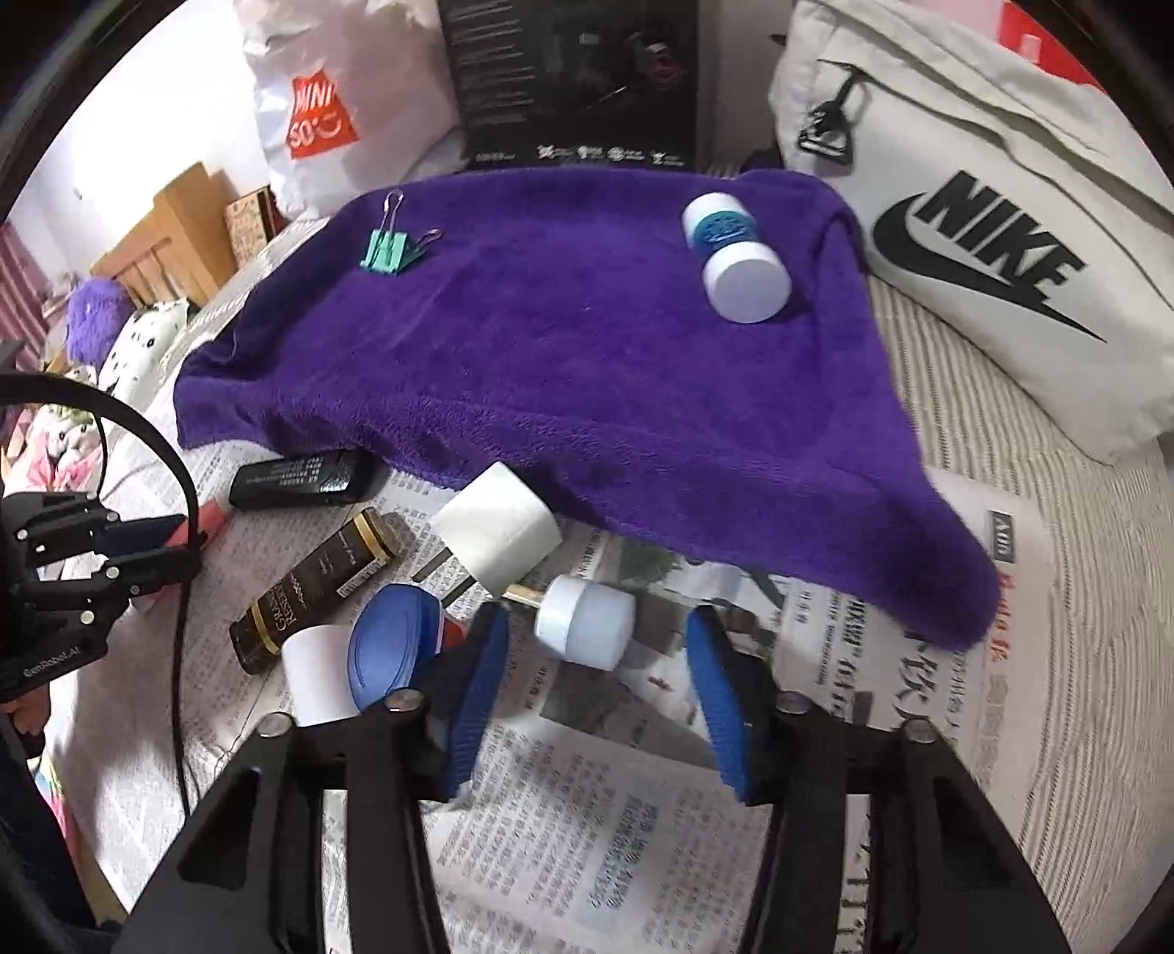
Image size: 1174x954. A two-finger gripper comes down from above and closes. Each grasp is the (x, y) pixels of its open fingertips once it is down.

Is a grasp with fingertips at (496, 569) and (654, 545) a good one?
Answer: No

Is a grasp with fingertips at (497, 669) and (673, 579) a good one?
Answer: Yes

